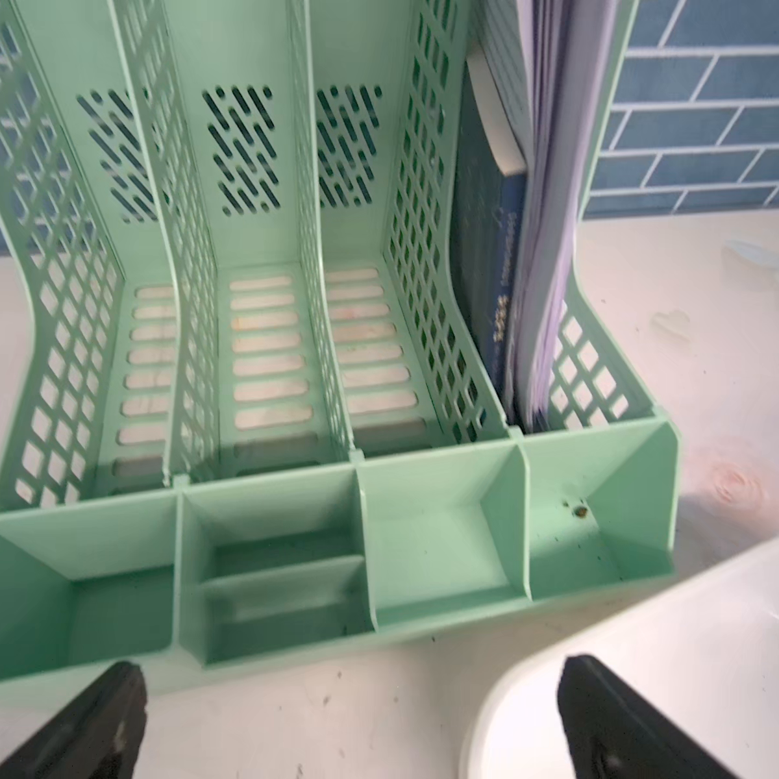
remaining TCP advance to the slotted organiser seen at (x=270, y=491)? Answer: approximately 10.3 centimetres
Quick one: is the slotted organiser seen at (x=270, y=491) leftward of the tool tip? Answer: yes
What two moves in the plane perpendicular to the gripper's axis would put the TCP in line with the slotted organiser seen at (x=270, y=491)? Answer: left 3.9 centimetres, down 3.4 centimetres
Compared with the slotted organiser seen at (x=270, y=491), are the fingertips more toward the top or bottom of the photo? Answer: bottom
